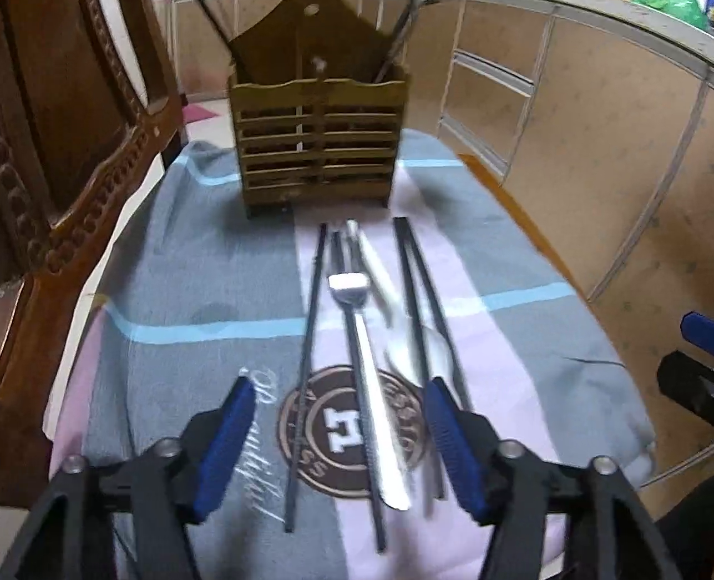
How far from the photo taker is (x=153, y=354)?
194mm

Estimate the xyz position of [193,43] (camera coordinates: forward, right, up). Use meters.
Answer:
(1.496, -0.966, 1.517)

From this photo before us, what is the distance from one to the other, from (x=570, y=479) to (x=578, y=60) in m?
0.786

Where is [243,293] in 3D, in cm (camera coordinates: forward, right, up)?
(24.0, -8.3, -0.3)

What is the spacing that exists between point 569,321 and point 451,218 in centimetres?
14.8

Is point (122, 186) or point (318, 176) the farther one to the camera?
point (318, 176)

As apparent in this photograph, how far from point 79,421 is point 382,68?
1.089ft

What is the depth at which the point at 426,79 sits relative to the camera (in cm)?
110.2

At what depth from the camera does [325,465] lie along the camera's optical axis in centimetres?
16.3

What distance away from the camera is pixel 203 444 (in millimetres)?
76

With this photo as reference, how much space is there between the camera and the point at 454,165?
384 millimetres

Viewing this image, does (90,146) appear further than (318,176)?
No

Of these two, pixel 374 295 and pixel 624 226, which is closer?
pixel 374 295

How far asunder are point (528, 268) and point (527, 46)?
71.2cm

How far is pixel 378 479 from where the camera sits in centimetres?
15.7

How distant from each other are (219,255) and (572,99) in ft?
2.418

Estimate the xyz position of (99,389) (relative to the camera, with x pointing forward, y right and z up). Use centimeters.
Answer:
(13.6, -13.4, -5.2)

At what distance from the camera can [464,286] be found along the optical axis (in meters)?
0.259

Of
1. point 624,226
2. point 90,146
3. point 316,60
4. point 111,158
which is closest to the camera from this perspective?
point 90,146

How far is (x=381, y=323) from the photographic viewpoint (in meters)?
0.231

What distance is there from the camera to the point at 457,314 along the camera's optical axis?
23.9cm

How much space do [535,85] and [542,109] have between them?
0.066m

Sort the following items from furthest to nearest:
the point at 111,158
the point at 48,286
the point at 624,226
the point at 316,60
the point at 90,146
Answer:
the point at 624,226, the point at 316,60, the point at 111,158, the point at 90,146, the point at 48,286
